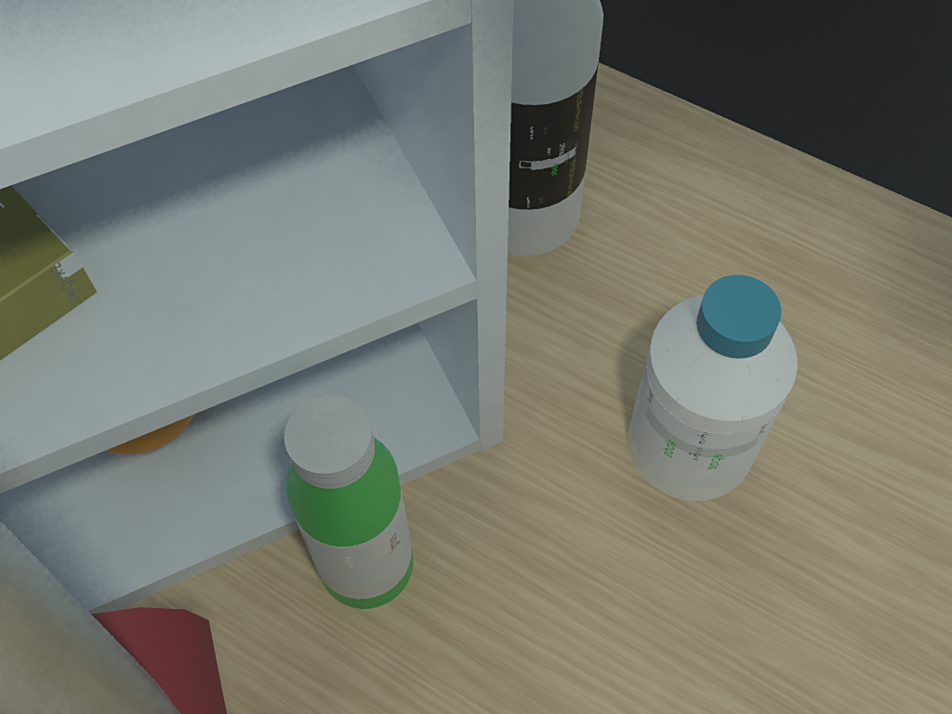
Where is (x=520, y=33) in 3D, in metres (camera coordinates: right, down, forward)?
(0.018, -0.132, 0.449)

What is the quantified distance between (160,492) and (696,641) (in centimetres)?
24.9

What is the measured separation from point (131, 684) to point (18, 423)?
0.545 feet

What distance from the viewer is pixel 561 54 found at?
457 mm

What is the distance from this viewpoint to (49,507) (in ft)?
1.638

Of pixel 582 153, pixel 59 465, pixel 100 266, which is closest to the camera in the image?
pixel 59 465

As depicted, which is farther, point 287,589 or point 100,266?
point 287,589

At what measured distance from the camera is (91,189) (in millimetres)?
418

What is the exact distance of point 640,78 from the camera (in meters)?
1.847

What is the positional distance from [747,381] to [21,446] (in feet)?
0.870

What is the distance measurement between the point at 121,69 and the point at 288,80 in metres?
0.040

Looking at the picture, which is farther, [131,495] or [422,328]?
[422,328]

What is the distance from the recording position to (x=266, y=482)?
0.504 meters

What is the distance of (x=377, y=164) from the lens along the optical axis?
422 millimetres

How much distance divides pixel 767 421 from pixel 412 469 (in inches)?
6.34

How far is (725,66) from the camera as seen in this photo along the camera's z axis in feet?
6.097

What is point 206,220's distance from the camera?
0.410 meters

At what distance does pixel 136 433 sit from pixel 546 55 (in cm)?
22.3

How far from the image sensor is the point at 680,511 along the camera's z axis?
508 millimetres

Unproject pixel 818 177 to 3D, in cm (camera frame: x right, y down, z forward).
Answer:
(18.7, -9.8, 60.2)

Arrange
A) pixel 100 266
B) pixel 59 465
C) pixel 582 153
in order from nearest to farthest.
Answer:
pixel 59 465, pixel 100 266, pixel 582 153

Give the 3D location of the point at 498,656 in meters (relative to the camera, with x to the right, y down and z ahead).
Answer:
(0.010, 0.130, 0.476)
